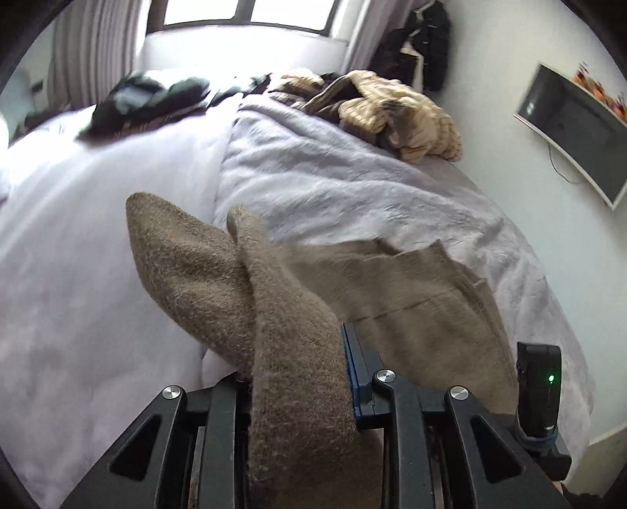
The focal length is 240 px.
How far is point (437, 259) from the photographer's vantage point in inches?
11.79

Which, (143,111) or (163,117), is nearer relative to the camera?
(143,111)

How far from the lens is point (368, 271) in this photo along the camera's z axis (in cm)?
26.3

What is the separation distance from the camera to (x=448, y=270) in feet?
0.991

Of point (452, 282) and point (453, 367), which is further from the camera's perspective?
point (452, 282)

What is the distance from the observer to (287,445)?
55mm

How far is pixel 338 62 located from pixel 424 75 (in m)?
0.593

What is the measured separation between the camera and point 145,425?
0.046 meters

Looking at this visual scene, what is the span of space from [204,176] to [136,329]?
244mm

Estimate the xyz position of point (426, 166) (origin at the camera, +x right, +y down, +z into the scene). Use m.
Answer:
(0.297, -0.268, 0.558)

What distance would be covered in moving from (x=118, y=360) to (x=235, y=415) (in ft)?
0.619

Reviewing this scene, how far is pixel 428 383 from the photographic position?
0.197 meters

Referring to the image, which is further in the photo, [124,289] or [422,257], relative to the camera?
[422,257]

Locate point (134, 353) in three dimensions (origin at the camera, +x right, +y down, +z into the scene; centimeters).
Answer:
(-16.6, 8.0, 16.5)

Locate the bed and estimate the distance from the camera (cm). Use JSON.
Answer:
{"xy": [333, 176], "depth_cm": 39.5}

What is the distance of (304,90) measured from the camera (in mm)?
633

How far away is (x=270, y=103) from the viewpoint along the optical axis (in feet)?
1.780

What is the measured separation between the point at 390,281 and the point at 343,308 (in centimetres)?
6.9
